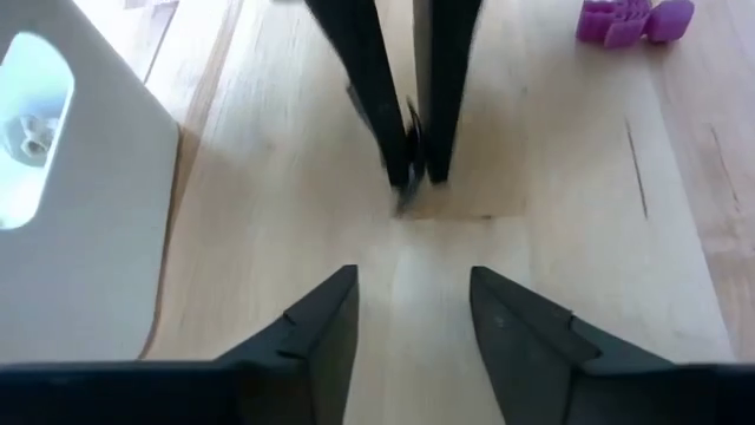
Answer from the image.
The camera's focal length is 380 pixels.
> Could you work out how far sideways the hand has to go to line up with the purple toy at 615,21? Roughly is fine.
right by 3 inches
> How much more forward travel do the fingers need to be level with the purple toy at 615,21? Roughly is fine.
2 inches
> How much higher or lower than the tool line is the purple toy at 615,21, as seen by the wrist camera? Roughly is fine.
up by 3 inches
